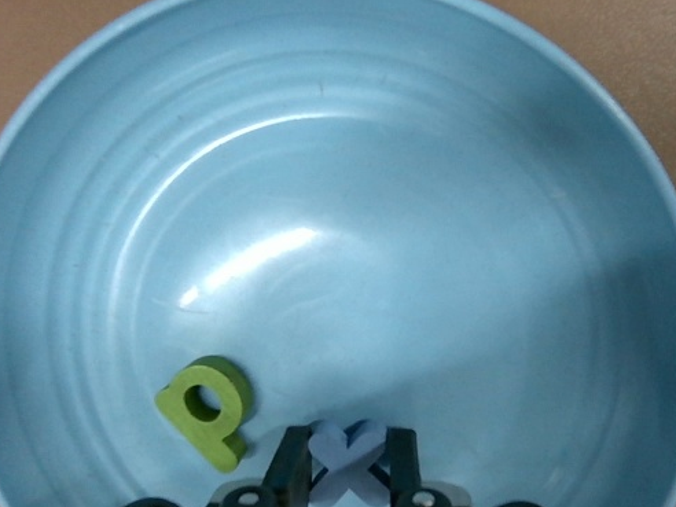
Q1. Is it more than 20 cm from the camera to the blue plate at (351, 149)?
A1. No

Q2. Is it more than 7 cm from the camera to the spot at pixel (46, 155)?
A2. Yes

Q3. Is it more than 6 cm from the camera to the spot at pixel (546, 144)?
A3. Yes

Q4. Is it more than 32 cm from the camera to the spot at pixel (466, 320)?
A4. No

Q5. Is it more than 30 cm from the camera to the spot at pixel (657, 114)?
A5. No

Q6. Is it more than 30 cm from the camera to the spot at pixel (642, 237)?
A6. No

